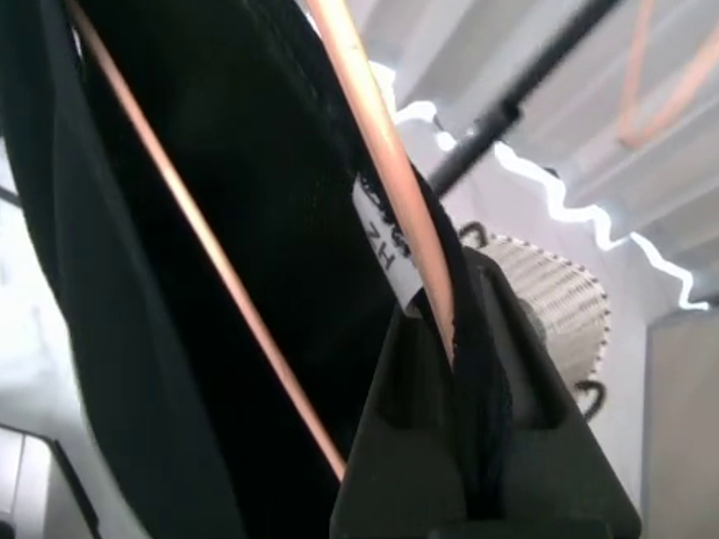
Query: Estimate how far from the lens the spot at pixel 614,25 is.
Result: 1.119 m
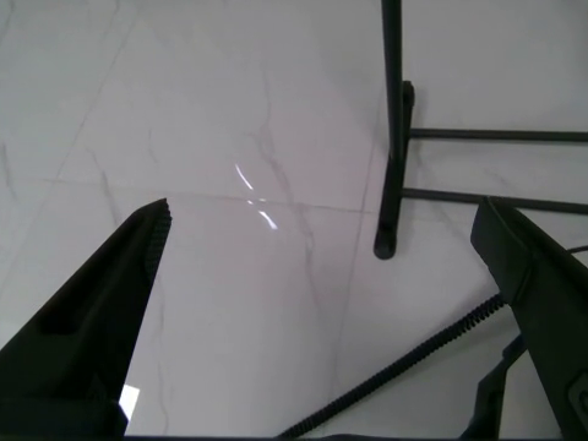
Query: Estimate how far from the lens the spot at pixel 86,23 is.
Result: 1.265 m
